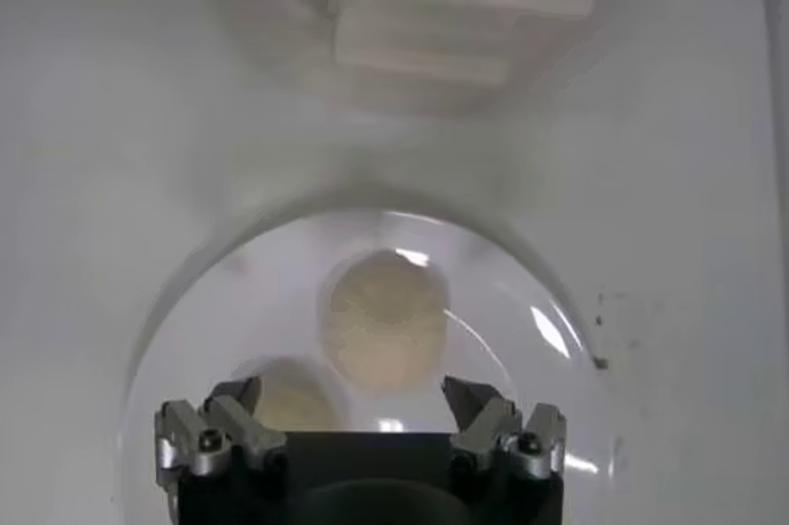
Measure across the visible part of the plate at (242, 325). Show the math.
Actual span ≈ 30.4 cm
Opposite edges: (136, 375), (596, 375)
Span in pixels = 596 - 136 = 460 px
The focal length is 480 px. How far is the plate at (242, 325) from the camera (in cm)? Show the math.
Distance from the camera = focal length × actual span / span in pixels = 480 × 30.4 / 460 = 31.7 cm
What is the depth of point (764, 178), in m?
0.362
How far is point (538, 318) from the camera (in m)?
0.327
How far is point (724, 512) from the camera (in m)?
0.337
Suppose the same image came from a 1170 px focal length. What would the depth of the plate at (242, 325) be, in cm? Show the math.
Distance from the camera = focal length × actual span / span in pixels = 1170 × 30.4 / 460 = 77.3 cm
